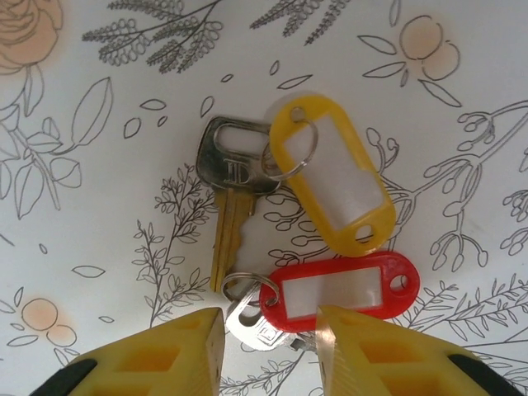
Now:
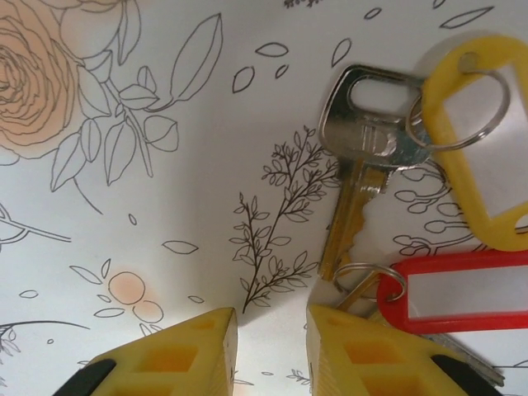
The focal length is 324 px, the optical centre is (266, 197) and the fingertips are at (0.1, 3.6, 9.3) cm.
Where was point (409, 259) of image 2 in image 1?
[282, 268]
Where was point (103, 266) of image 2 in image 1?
[16, 295]
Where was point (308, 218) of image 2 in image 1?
[197, 239]
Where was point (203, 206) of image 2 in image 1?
[106, 233]
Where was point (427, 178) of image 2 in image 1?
[287, 202]
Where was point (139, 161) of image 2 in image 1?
[47, 196]
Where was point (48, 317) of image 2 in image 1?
out of view
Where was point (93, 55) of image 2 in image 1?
[2, 108]
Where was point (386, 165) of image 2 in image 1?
[250, 193]
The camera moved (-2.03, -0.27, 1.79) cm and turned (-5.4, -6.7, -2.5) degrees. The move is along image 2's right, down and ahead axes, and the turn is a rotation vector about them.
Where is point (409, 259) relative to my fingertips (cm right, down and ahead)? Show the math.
Same point in image 1: (282, 268)
Lens distortion: small
With the camera's turn undone = (282, 268) rotated by (5.4, 6.7, 2.5) degrees = (317, 239)
Shift in x = 317 - 409 = -92 px
Pixels from centre = 317 - 266 = 51 px
Depth = (focal length × move right - pixels from centre × move ahead) / shift = (324 × (-2.03) - 51 × 1.79) / (-92) = (-657.72 - 91.29) / (-92) = -749.01 / (-92) = 8.1 cm
Right of the camera = (x - centre x) × depth / focal length = (409 - 266) × 8.1 / 324 = 3.6 cm
Down from the camera = (y - centre y) × depth / focal length = (259 - 197) × 8.1 / 324 = 1.6 cm
From the fingertips = (right, down, depth) - fingertips = (3.6, 1.6, 8.1) - (0.1, 3.6, 9.3) = (3.5, -2.0, -1.2) cm
Is that point where the fingertips would close? no
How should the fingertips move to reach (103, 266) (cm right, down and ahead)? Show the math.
Same point in image 1: (16, 295)
Lens distortion: small, but the point shifts too little to triangulate reliably
Depth by eye ≈ 9.5 cm
Right of the camera = (x - centre x) × depth / focal length = (103 - 266) × 9.5 / 324 = -4.8 cm
Down from the camera = (y - centre y) × depth / focal length = (266 - 197) × 9.5 / 324 = 2.0 cm
From the fingertips = (right, down, depth) - fingertips = (-4.8, 2.0, 9.5) - (0.1, 3.6, 9.3) = (-4.9, -1.6, 0.2) cm
Is that point where the fingertips would close? maybe
